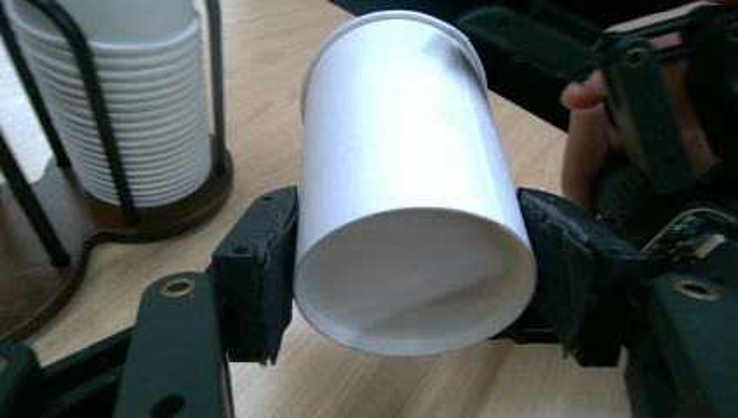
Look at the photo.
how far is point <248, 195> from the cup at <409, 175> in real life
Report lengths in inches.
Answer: 8.1
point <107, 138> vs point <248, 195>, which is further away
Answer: point <248, 195>
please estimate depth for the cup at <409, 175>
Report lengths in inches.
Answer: 3.1
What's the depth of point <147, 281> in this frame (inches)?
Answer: 8.1
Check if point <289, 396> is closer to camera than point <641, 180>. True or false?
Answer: False.
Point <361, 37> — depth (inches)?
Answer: 4.5
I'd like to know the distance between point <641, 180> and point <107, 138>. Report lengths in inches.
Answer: 8.4
